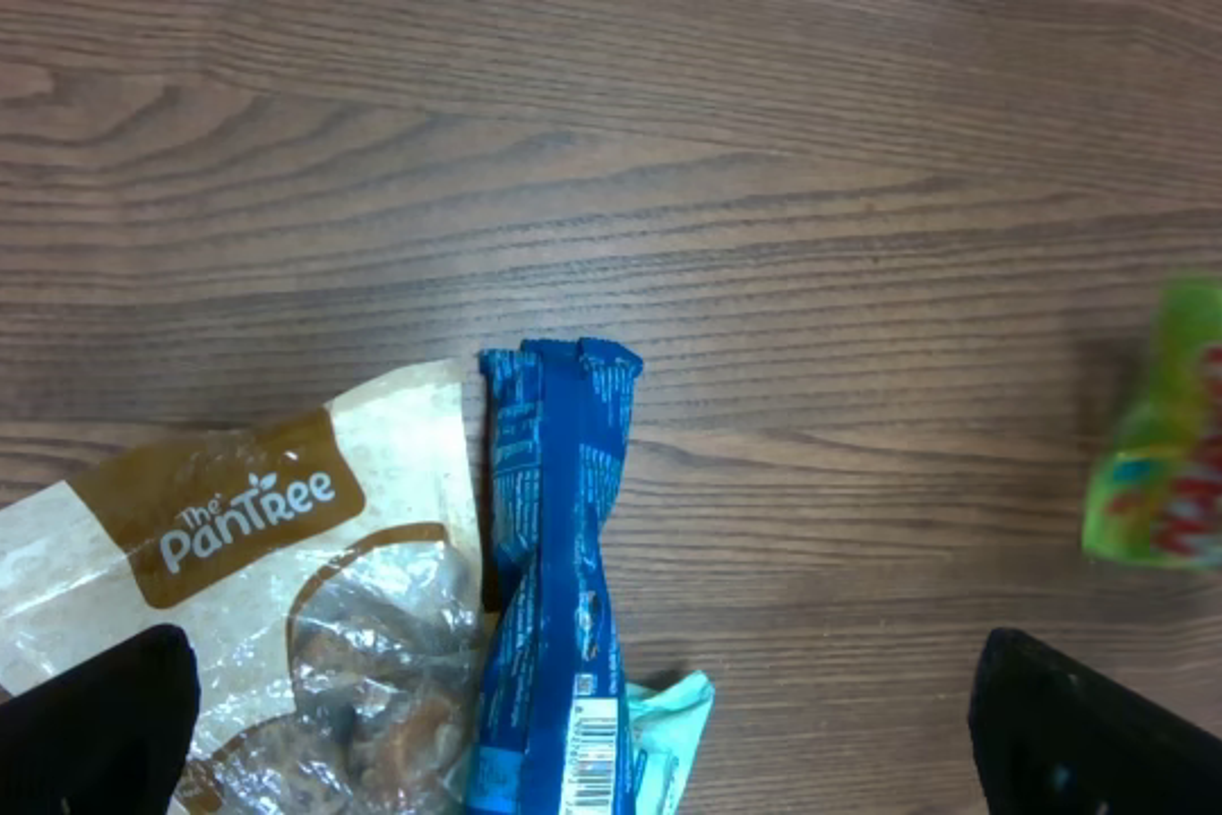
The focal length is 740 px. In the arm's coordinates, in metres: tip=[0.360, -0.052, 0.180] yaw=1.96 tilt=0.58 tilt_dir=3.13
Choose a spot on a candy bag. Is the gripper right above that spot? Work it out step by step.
Candy bag: at (1191, 494)
Spot straight below the gripper: (453, 544)
Offset right in the picture ≈ 0.294 m
Offset up in the picture ≈ 0.018 m
Picture right, in the arm's axes = (cos(yaw), sin(yaw)) = (cos(1.96), sin(1.96)) = (-0.379, 0.925)
Picture up, in the arm's axes = (-sin(yaw), cos(yaw)) = (-0.925, -0.379)
Move = offset right · picture right + offset up · picture up = 0.294 · (-0.379, 0.925) + 0.018 · (-0.925, -0.379) = (-0.128, 0.265) m
New position = tip + move = (0.360, -0.052) + (-0.128, 0.265) = (0.232, 0.213) m
Distance to move = √((-0.128)² + 0.265²) = 0.294 m
Lined up (within 0.02 m)? 0.294 ≥ 0.02, so no
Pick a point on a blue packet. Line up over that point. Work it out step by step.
Blue packet: at (553, 734)
Spot straight below the gripper: (453, 544)
Offset right in the picture ≈ 0.027 m
Offset up in the picture ≈ -0.051 m
Picture right, in the arm's axes = (cos(yaw), sin(yaw)) = (cos(1.96), sin(1.96)) = (-0.379, 0.925)
Picture up, in the arm's axes = (-sin(yaw), cos(yaw)) = (-0.925, -0.379)
Move = offset right · picture right + offset up · picture up = 0.027 · (-0.379, 0.925) + (-0.051) · (-0.925, -0.379) = (0.037, 0.044) m
New position = tip + move = (0.360, -0.052) + (0.037, 0.044) = (0.397, -0.008) m
Distance to move = √(0.037² + 0.044²) = 0.057 m
Lined up to begin with (within 0.02 m)? 0.057 ≥ 0.02, so no
